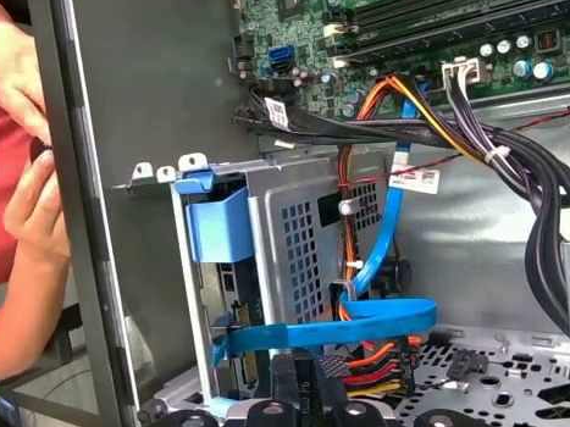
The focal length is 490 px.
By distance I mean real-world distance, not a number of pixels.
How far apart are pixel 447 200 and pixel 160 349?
7.75 inches

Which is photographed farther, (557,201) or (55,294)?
(55,294)

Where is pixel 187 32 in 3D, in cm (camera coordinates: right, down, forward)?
(-6.5, -12.0, 31.3)

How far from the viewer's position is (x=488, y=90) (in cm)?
26.7

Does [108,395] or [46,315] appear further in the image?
[46,315]

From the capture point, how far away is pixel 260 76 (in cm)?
35.2

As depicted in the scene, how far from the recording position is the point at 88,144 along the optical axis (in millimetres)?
235

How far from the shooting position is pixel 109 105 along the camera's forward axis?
245 millimetres

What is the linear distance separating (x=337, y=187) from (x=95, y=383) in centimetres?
16.5

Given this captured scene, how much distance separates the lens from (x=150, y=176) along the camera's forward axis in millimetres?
226

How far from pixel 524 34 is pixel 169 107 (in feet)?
0.67

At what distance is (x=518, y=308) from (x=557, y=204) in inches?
5.04

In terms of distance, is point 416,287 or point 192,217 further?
point 416,287

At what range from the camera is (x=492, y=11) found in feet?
0.83

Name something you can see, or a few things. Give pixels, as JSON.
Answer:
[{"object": "blue data cable", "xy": [376, 320]}]

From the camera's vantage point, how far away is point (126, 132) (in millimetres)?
258

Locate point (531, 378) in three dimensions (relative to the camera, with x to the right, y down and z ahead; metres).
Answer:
(0.132, 0.088, 0.264)

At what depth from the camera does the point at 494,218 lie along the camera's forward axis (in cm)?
29.6
